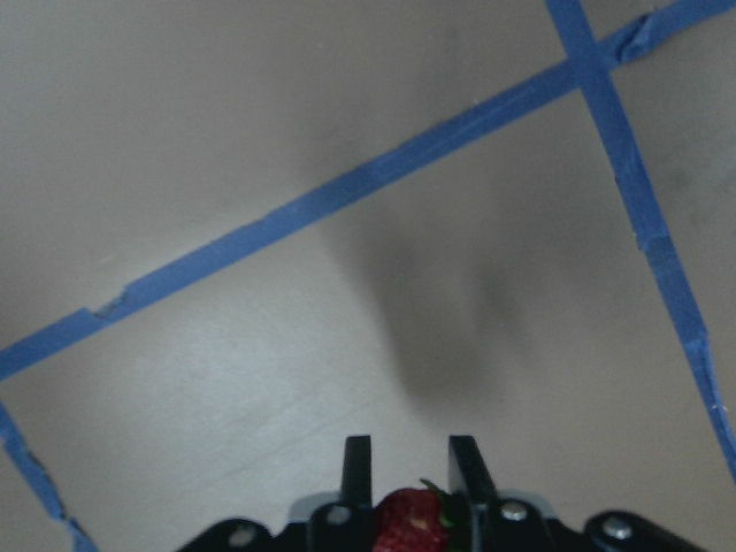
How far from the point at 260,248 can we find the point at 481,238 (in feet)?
0.253

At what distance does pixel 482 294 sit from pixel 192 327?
105 mm

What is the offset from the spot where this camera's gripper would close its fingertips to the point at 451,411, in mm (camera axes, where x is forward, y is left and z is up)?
(36, -18, 9)

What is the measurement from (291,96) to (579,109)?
9.5 centimetres

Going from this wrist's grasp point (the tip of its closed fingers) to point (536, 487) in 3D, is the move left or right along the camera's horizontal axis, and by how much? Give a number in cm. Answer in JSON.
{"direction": "right", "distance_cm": 5.1}

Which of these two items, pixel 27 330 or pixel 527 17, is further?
pixel 27 330

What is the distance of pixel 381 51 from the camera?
174mm

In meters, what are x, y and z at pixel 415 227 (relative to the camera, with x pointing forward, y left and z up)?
(0.185, -0.016, 0.017)

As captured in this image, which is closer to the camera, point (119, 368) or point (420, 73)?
point (420, 73)

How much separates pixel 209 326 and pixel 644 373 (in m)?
0.158

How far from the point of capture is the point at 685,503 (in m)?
0.201

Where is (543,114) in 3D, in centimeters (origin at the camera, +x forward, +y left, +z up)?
(17.6, -5.7, 5.4)

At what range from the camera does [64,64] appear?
0.582 ft

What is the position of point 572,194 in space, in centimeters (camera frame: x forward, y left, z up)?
(18.1, -6.9, 2.8)

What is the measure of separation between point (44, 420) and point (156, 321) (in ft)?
0.198

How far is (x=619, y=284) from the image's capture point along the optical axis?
18.6 centimetres

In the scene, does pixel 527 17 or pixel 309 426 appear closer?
pixel 527 17

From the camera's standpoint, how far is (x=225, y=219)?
186 millimetres

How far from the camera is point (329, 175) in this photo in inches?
7.16

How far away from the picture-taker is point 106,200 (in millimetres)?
185

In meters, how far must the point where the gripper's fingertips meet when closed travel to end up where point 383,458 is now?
0.042

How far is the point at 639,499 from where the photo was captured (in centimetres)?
20.1

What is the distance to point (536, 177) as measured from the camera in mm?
180

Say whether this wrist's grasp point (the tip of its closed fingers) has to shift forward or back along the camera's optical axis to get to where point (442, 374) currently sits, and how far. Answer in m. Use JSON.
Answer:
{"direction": "forward", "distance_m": 0.034}

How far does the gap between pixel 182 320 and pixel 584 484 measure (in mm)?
162
